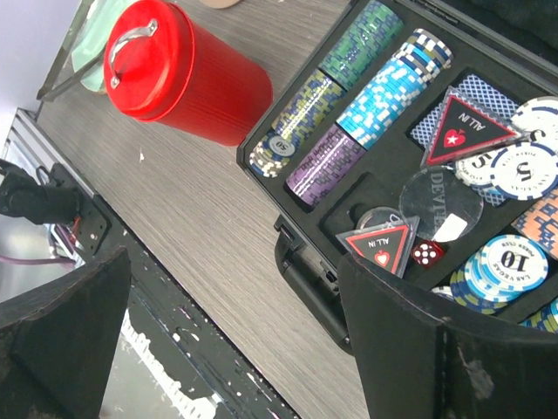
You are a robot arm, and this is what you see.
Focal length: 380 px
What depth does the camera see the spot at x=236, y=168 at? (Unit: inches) 18.3
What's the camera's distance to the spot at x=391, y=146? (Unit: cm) 32.4
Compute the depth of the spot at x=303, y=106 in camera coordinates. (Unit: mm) 352
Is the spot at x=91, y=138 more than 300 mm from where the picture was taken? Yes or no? yes
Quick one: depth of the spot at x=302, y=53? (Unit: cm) 43.2
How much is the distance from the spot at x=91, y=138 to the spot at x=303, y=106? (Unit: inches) 17.2
